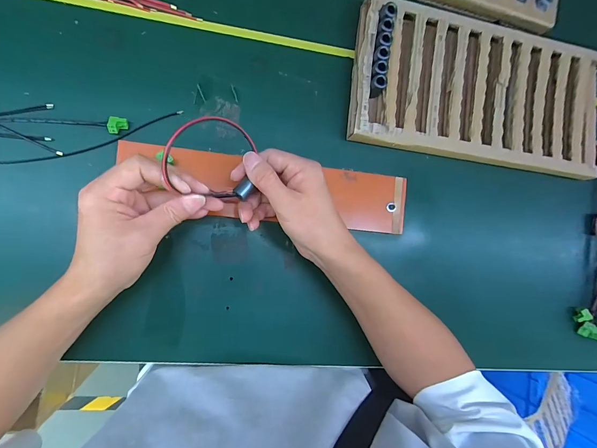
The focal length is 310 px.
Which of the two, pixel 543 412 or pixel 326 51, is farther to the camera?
pixel 543 412

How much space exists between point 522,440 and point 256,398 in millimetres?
236

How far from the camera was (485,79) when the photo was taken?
1.417 ft

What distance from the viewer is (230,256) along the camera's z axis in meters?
0.363

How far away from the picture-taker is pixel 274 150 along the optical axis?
312 millimetres

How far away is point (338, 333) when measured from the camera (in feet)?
1.210

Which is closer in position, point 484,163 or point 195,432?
point 195,432

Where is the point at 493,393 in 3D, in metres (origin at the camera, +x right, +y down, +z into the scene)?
(0.201, 0.178, 0.342)

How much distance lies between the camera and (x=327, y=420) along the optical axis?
0.268 metres

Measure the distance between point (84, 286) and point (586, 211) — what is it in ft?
2.142

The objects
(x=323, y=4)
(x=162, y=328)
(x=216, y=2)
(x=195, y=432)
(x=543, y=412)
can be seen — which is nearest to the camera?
(x=195, y=432)

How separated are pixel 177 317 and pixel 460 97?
443 mm

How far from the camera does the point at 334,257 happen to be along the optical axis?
307mm

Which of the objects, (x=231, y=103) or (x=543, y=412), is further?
(x=543, y=412)

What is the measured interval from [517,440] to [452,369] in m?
0.070

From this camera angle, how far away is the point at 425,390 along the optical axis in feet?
1.122

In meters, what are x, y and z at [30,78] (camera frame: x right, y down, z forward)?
(-0.290, -0.157, 0.313)

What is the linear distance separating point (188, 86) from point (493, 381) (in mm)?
1056

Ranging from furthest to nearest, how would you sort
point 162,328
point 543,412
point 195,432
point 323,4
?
point 543,412, point 323,4, point 162,328, point 195,432

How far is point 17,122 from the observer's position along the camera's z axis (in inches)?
12.00

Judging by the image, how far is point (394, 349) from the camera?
346mm

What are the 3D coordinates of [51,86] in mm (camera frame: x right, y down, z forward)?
(-271, -150, 319)

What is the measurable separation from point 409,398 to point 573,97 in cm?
45.9
